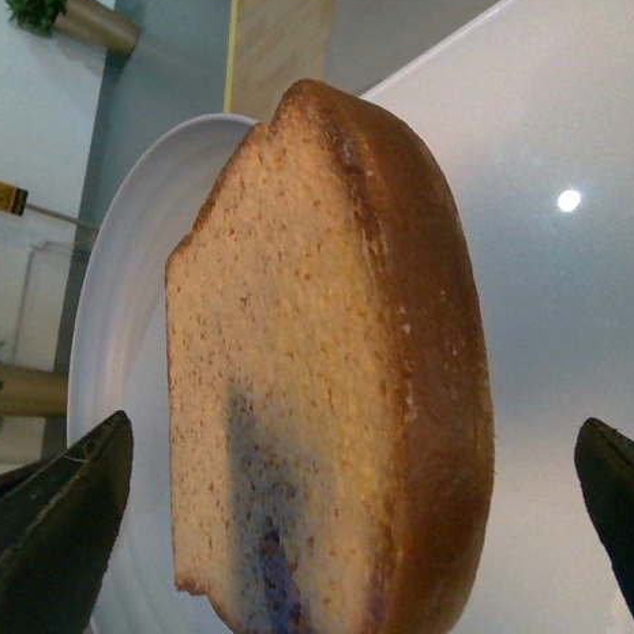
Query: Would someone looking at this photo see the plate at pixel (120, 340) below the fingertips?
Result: No.
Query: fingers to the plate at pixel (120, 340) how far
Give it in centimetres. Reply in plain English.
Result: It measures 18.6 centimetres.
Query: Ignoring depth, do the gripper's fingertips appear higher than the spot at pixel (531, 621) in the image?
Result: Yes.
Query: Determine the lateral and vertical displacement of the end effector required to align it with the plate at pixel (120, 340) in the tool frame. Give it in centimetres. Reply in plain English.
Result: You'd move 9.8 centimetres left and 7.1 centimetres down.
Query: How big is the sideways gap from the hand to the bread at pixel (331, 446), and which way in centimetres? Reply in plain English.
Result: I'd say 0.4 centimetres left.
